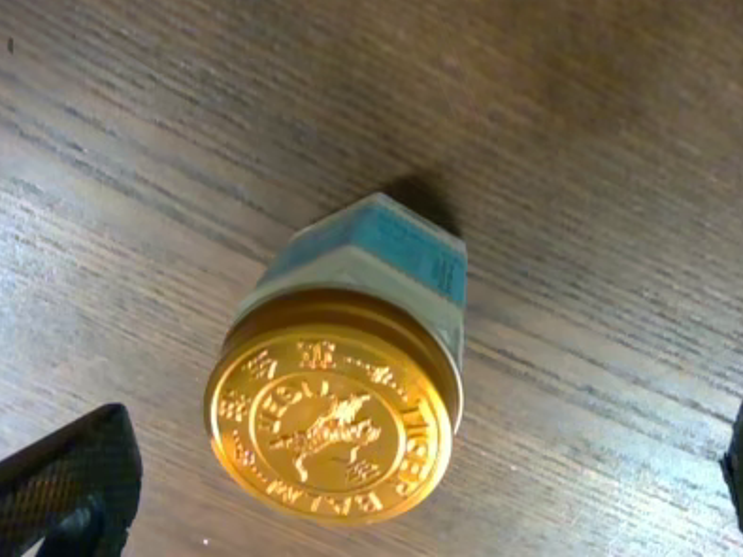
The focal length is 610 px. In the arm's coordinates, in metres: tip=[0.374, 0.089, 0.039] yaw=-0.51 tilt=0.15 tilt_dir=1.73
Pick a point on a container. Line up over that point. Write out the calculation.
Container: pixel (334, 386)
Going straight down, the gripper lands at: (432, 435)
Gap right in the picture ≈ -0.014 m
Gap up in the picture ≈ 0.011 m
Picture right, in the arm's axes = (cos(yaw), sin(yaw)) = (cos(-0.51), sin(-0.51)) = (0.873, -0.488)
Picture up, in the arm's axes = (-sin(yaw), cos(yaw)) = (0.488, 0.873)
Move = gap right · picture right + gap up · picture up = -0.014 · (0.873, -0.488) + 0.011 · (0.488, 0.873) = (-0.007, 0.016) m
Goal = tip + move = (0.374, 0.089) + (-0.007, 0.016) = (0.367, 0.105) m
Distance to move = √((-0.007)² + 0.016²) = 0.017 m
Lined up already (within 0.02 m)? 0.017 < 0.02, so yes
